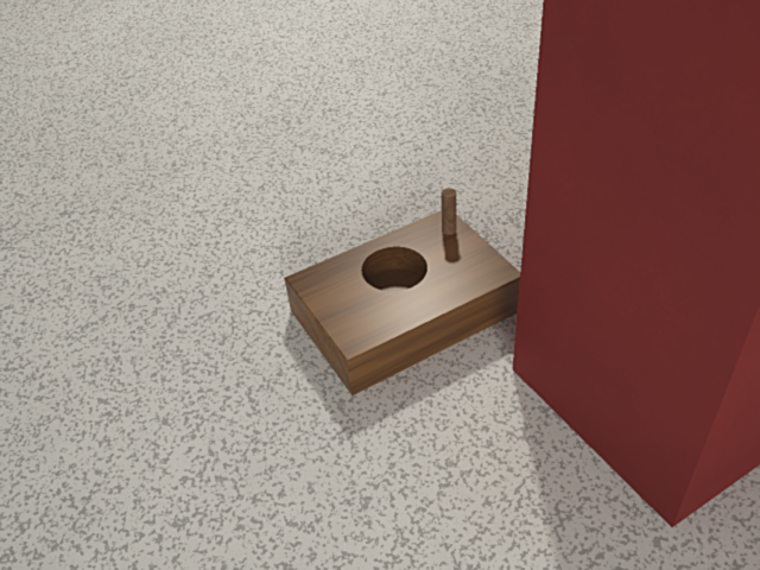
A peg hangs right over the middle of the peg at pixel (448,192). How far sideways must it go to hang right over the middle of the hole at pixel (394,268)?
29 mm
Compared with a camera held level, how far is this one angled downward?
44°
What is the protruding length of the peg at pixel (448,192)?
18 mm
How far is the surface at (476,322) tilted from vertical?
0°
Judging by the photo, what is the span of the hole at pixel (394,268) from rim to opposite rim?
24 mm
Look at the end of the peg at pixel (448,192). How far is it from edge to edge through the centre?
6 mm
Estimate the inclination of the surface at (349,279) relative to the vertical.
90°
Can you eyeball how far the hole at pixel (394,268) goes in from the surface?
11 mm
